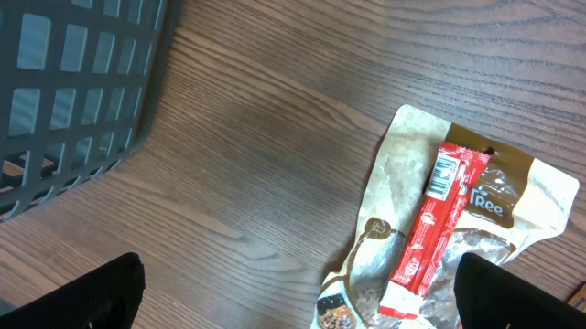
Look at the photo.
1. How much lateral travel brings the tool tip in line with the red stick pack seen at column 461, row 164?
right: 12.2 centimeters
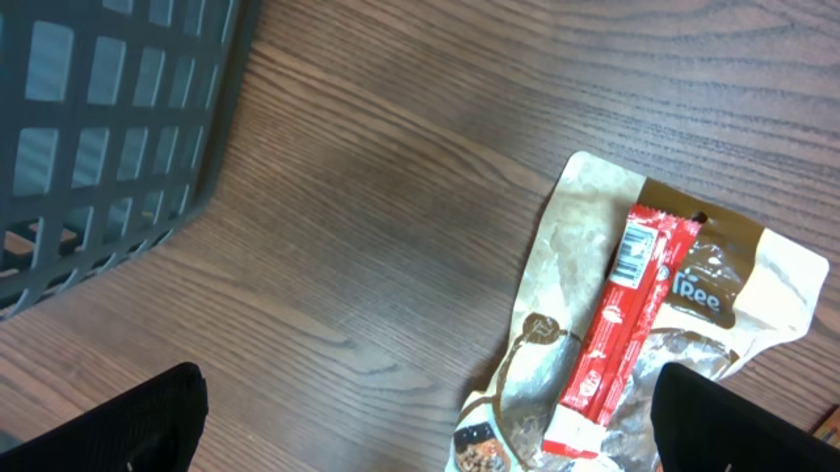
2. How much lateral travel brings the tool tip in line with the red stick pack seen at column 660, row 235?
right: 12.2 centimeters
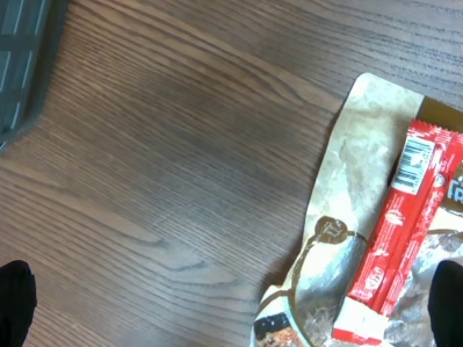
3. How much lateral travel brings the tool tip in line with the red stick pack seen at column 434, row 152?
right: 12.1 centimeters
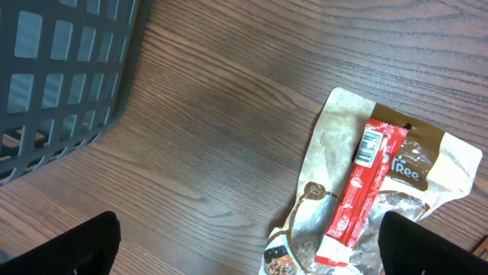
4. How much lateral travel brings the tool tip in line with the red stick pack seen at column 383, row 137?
right: 12.2 centimeters
